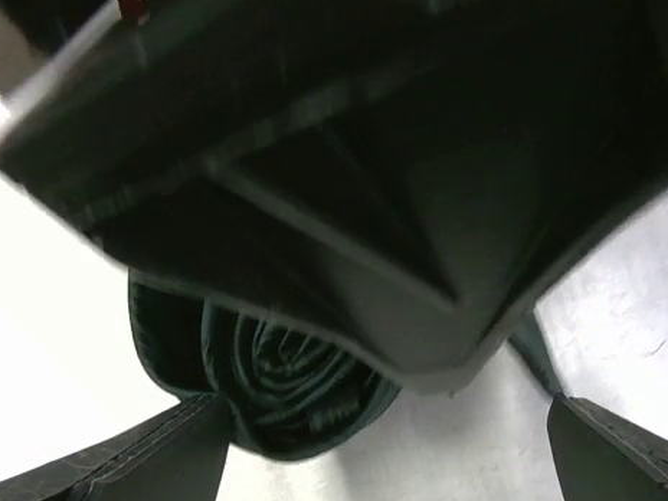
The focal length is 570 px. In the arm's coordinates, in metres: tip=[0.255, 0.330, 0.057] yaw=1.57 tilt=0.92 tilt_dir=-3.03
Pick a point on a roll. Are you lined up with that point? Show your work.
Roll: pixel (291, 373)
Spot straight below the gripper: (377, 400)
Error right in the image: about -0.025 m
Error up in the image: about 0.006 m
Image right, in the arm's axes = (cos(yaw), sin(yaw)) = (cos(1.57), sin(1.57)) = (0.001, 1.000)
Image up, in the arm's axes = (-sin(yaw), cos(yaw)) = (-1.000, 0.001)
Move = error right * image right + error up * image up = -0.025 * (0.001, 1.000) + 0.006 * (-1.000, 0.001) = (-0.006, -0.025) m
Target = tip + move = (0.255, 0.330) + (-0.006, -0.025) = (0.249, 0.305) m
Length of the move = sqrt((-0.006)^2 + (-0.025)^2) = 0.026 m
Lined up (within 0.02 m)? 0.026 >= 0.02, so no
